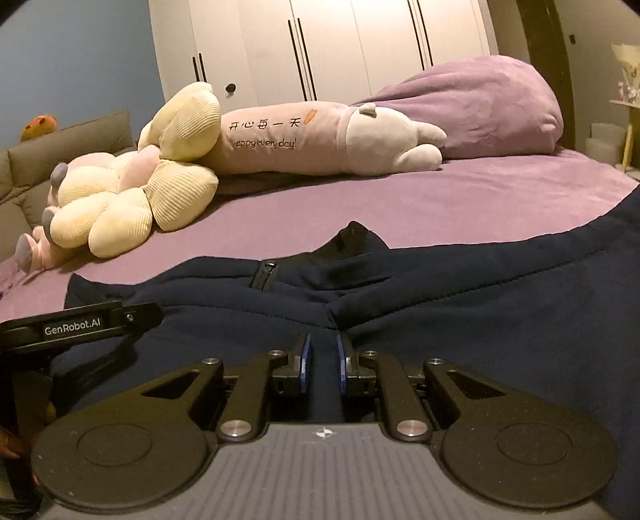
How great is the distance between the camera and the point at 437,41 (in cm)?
133.9

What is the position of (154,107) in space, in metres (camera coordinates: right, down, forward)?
(-1.324, -1.271, 1.787)

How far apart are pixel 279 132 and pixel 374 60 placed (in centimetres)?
152.0

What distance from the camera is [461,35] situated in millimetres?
1273

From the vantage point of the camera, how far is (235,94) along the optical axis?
177.9 centimetres

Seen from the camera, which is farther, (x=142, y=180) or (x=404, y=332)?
(x=142, y=180)

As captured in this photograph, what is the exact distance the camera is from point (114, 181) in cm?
58.7

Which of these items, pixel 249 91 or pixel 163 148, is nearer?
pixel 163 148

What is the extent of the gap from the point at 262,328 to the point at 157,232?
0.490 metres

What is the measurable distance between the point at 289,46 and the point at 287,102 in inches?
16.16

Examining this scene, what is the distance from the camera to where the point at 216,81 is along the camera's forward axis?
174.0 centimetres

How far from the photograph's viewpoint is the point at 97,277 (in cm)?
38.7

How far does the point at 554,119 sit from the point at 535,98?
6.3 centimetres

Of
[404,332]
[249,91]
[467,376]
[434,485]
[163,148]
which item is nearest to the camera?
[434,485]

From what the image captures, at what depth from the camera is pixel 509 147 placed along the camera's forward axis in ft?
1.594

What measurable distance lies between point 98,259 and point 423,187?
1.973 ft

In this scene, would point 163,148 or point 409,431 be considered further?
point 163,148

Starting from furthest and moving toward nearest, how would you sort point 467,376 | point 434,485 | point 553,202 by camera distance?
point 553,202
point 467,376
point 434,485

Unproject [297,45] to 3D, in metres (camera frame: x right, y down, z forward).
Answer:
(-0.181, -1.470, 1.538)

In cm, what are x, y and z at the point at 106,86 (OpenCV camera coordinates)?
(-151.6, -128.0, 134.6)

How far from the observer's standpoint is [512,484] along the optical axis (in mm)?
34

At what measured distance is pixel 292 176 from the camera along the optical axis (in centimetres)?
57.4

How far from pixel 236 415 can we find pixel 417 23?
208.7cm
